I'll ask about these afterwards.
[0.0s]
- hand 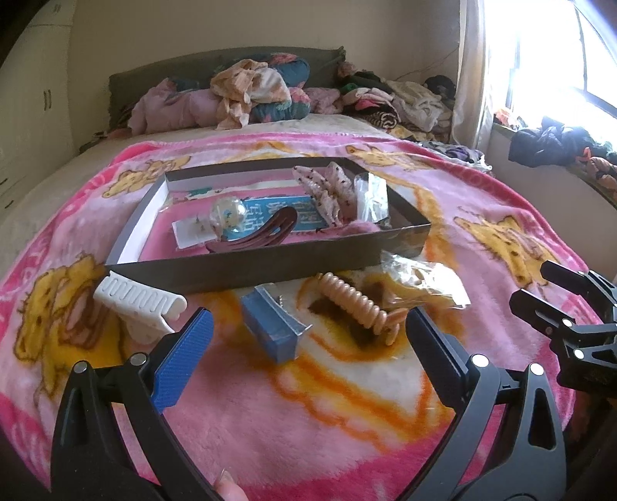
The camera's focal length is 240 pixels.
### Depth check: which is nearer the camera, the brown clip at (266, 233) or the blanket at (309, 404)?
the blanket

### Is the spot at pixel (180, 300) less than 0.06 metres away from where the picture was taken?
no

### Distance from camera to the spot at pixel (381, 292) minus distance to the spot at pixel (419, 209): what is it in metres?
-0.127 metres

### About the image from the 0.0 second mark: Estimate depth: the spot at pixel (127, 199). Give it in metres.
0.314 metres

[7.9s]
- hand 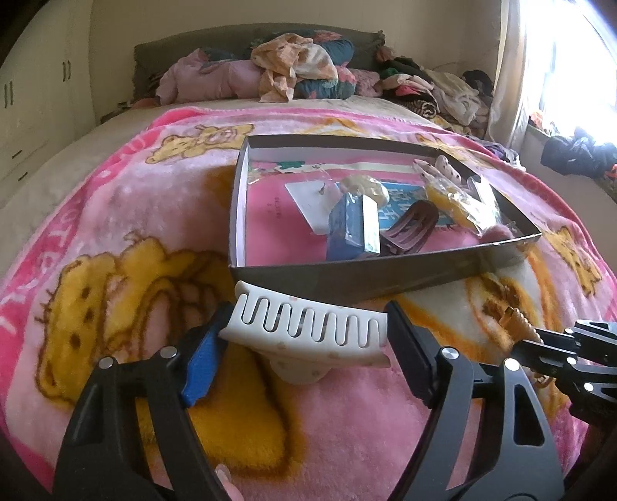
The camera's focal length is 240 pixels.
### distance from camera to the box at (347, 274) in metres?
0.119 metres

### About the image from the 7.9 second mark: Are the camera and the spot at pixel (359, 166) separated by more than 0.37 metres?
no

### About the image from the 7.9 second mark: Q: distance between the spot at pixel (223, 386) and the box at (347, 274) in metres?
0.085 metres

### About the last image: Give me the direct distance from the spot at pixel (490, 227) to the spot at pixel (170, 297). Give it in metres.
0.261 metres

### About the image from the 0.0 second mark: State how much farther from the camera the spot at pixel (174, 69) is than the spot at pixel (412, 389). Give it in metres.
1.210 metres

